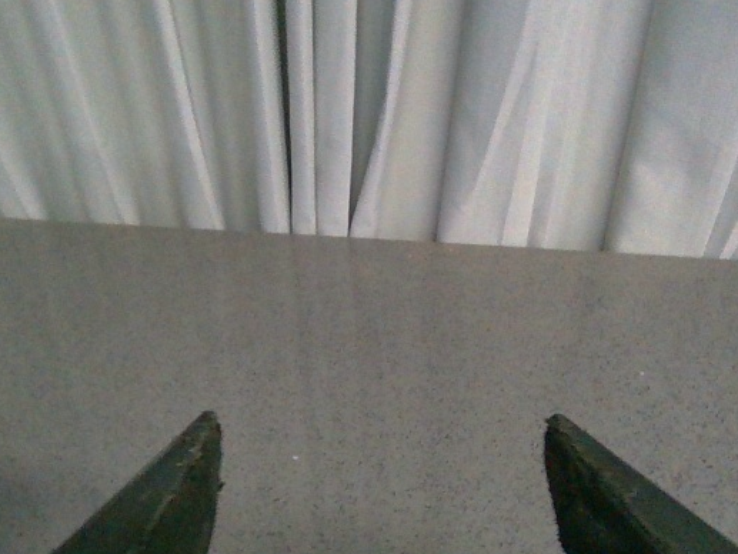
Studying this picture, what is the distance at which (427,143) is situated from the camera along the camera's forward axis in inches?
24.01

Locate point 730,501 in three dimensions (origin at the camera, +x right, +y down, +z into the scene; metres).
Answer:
(0.213, 0.133, 0.340)

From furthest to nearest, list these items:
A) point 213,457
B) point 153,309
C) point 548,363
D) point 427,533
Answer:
point 153,309, point 548,363, point 427,533, point 213,457

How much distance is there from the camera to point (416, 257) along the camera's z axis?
62.3 centimetres

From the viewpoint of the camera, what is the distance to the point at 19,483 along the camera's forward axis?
0.35 metres

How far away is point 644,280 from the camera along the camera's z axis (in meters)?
0.57

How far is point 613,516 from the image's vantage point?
76 mm

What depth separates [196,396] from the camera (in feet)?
1.39

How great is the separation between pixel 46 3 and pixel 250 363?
0.45 m

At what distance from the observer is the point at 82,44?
60.9 centimetres

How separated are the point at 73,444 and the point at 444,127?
44.7cm

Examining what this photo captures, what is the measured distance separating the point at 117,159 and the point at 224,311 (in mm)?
289

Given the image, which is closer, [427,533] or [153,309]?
[427,533]

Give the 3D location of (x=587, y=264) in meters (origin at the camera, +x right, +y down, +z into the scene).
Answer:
(0.224, -0.012, 0.599)

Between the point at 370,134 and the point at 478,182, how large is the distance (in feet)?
0.40

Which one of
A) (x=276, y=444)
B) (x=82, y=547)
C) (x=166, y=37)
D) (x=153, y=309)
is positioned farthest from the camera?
(x=166, y=37)

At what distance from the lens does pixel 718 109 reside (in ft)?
1.68

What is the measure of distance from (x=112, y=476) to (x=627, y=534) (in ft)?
1.17

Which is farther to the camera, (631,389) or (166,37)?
(166,37)

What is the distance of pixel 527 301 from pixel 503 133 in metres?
0.16

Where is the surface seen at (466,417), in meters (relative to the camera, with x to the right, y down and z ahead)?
(0.069, 0.100, 0.405)

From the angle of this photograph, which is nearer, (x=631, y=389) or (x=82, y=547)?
(x=82, y=547)

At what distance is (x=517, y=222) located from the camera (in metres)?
0.62
